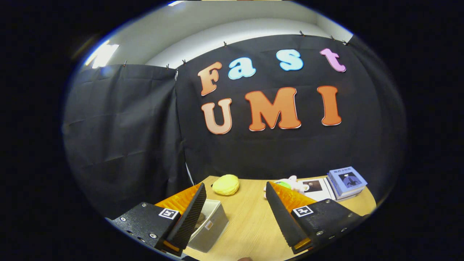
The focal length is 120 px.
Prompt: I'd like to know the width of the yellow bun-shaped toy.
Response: about 15.0cm

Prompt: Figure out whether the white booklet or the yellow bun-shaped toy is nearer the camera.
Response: the white booklet

